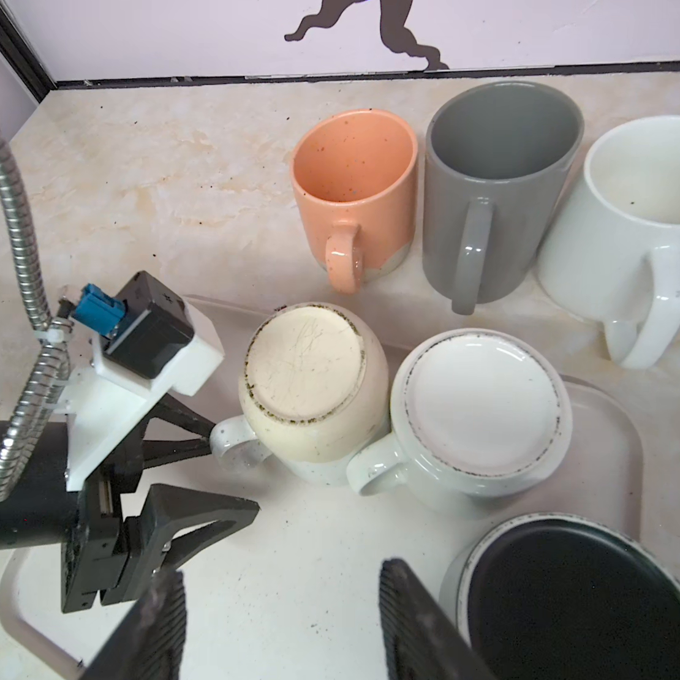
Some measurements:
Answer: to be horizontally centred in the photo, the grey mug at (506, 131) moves left.
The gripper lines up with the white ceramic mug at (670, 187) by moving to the right.
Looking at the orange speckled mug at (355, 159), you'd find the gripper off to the left in this shot.
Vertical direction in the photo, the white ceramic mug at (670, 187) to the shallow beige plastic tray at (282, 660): down.
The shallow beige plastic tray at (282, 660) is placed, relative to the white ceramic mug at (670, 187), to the left in this shot.
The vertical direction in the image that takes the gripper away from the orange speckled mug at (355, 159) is down.
